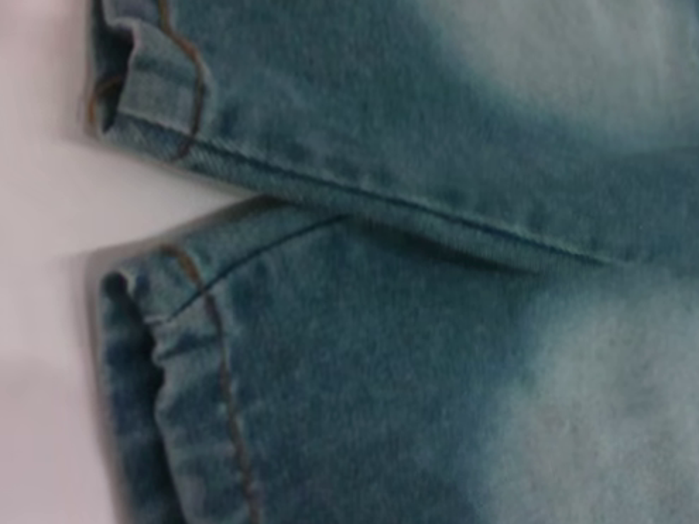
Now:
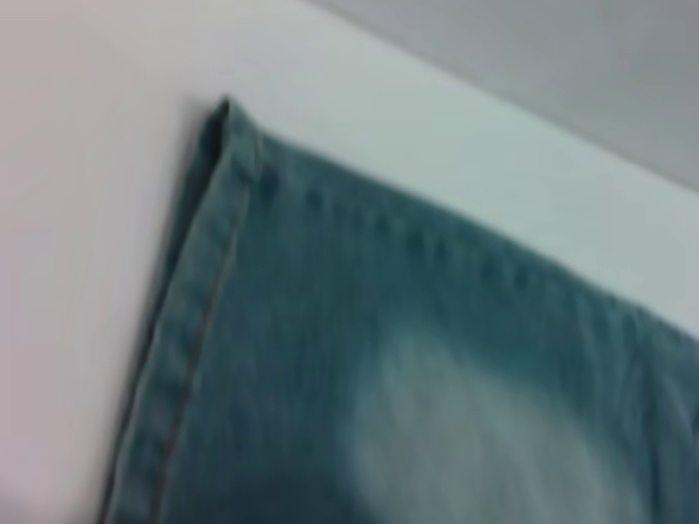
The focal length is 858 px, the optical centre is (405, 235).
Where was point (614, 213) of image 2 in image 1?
out of view
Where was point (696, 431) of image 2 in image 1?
out of view
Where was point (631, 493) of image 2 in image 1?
[690, 10]
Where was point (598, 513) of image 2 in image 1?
[657, 28]
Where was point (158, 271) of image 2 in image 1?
out of view
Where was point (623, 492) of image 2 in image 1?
[682, 8]
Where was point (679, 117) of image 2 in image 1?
out of view
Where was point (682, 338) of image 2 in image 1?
out of view
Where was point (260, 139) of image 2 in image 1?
out of view
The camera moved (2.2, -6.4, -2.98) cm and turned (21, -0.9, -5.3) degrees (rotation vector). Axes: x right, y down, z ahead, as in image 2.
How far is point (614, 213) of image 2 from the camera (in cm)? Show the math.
Match in image 1: out of view, so can't triangulate
Depth ≈ 48.0 cm
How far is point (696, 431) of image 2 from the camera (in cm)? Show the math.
Match in image 1: out of view, so can't triangulate
Depth ≈ 43.5 cm
